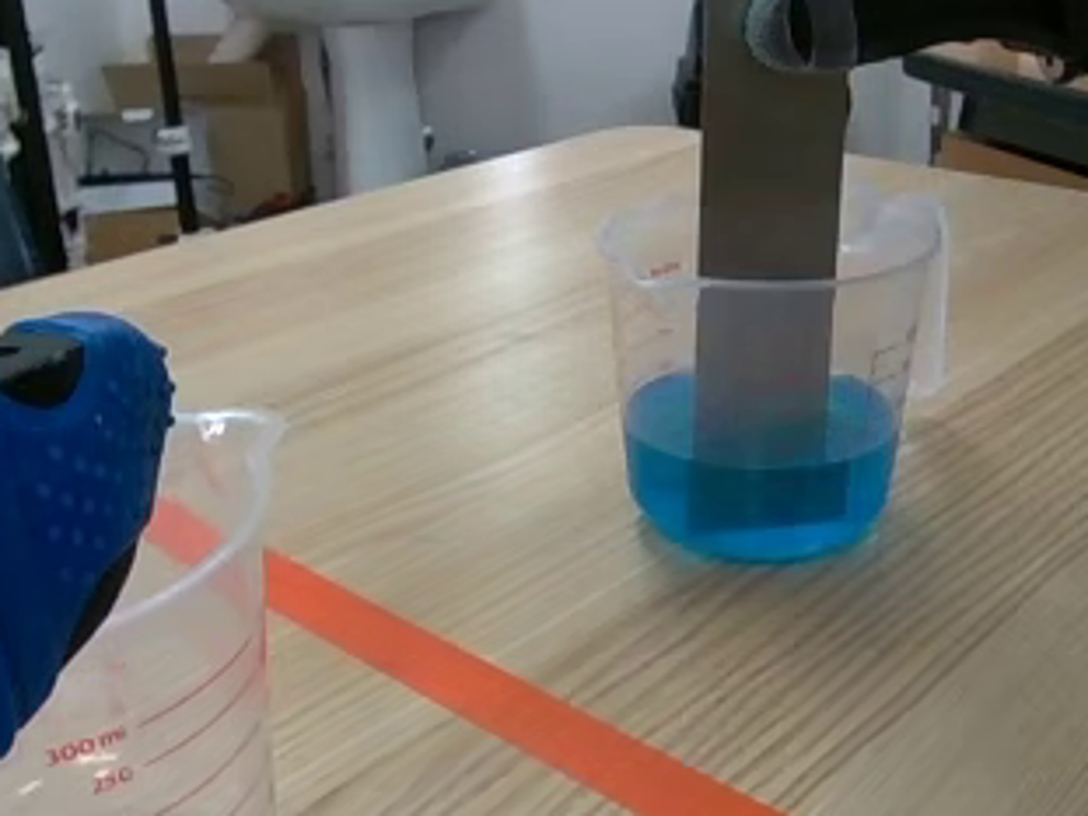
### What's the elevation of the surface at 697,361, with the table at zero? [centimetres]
6.2 cm

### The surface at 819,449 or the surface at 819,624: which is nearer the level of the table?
the surface at 819,624

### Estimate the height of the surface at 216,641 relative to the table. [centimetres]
6.9 cm

